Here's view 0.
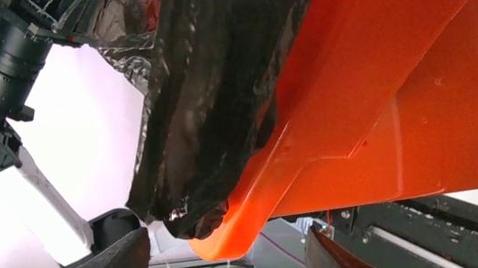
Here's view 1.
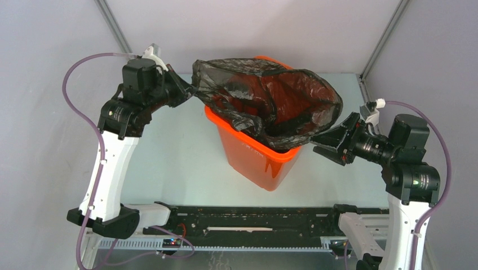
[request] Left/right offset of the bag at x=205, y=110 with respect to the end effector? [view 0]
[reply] 0.2 in left
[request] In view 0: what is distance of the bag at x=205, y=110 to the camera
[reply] 3.9 in
